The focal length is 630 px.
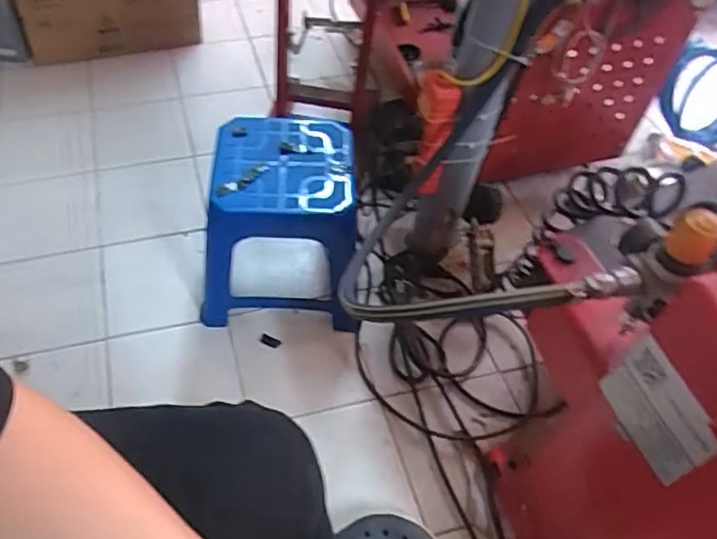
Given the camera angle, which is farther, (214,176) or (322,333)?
(322,333)

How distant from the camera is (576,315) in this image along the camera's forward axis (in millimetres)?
695

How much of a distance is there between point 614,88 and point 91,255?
984mm

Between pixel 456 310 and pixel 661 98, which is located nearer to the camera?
pixel 456 310

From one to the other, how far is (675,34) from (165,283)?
965 millimetres

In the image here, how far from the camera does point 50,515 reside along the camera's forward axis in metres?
0.301

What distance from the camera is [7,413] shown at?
30.5 cm

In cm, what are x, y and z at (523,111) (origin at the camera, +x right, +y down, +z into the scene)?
(28.0, -27.6, 111.7)

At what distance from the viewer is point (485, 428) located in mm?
983

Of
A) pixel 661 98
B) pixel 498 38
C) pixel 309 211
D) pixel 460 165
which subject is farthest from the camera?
pixel 661 98

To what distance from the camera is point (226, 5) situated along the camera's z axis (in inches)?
68.61

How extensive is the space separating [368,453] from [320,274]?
1.100ft

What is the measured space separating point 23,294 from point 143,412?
0.781m

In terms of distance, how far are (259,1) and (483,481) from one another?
1.343 m

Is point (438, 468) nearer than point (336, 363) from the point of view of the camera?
Yes

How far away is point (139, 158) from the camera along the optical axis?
4.326ft

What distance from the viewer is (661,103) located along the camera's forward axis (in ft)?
4.362

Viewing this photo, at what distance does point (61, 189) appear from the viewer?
1.254 metres

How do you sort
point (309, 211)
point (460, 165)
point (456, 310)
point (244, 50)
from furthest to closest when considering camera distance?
point (244, 50), point (460, 165), point (309, 211), point (456, 310)

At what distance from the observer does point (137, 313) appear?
1059mm

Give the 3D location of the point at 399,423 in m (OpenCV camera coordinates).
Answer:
(0.057, 0.231, 0.980)

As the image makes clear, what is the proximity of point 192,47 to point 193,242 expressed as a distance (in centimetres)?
64.3

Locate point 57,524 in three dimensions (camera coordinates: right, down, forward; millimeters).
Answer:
(-149, 126, 302)
